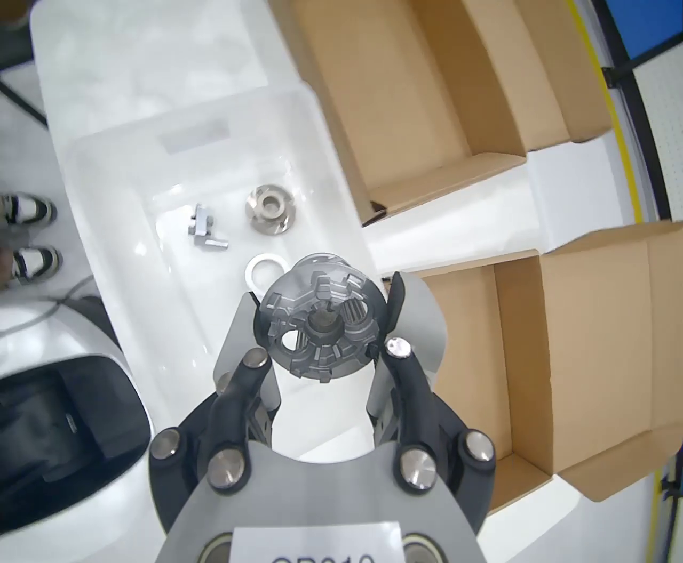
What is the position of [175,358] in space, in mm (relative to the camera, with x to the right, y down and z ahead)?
(-172, 91, 275)

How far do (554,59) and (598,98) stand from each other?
0.305ft

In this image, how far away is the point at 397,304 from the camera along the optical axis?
101 mm

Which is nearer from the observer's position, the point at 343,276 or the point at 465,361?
the point at 343,276

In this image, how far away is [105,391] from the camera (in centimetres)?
53.6

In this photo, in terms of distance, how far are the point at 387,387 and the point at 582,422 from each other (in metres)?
0.43

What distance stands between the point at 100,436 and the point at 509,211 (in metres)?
0.93

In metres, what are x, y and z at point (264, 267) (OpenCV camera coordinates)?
(-0.082, -0.007, 0.300)

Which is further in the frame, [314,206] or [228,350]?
[314,206]

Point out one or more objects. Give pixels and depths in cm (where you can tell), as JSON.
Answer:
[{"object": "white tray", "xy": [106, 176]}, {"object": "flanged hub", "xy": [270, 207], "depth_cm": 29.2}, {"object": "white ring", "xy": [257, 272]}, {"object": "small metal bracket", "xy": [204, 230], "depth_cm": 27.2}]

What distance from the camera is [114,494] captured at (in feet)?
1.58

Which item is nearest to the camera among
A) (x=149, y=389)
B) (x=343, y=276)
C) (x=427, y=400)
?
(x=427, y=400)

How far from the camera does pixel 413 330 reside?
0.09 meters

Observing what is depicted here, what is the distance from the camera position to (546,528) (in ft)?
1.30

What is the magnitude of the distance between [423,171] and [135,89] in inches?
14.38

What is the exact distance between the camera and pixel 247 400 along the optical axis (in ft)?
0.23

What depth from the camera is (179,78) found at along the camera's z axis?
0.29m

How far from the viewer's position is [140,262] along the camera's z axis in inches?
10.54
